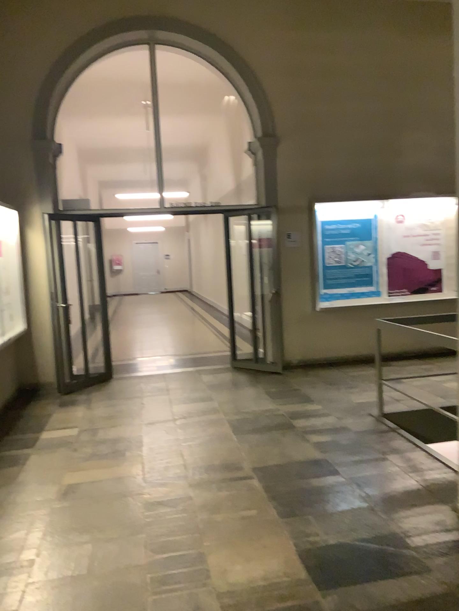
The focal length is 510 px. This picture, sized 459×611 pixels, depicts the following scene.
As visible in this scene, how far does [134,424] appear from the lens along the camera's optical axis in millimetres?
4738

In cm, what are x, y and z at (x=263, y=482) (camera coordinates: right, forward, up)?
(23, 345, -124)

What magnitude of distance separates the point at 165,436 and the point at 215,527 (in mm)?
1562

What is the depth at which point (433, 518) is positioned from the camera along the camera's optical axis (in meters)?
2.90

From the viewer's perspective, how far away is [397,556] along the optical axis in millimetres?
2557

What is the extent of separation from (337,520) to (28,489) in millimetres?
2088

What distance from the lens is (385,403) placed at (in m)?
4.87

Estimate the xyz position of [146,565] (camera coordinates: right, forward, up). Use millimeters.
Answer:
(-421, 2594, -1360)

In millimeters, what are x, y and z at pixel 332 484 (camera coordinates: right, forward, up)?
(687, 3373, -1231)

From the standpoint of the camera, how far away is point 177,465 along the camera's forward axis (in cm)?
379

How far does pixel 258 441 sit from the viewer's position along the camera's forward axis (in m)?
4.20

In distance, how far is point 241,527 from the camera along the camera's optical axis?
2896mm

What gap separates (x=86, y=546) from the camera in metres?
2.79

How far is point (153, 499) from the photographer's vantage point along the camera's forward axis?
3289 millimetres
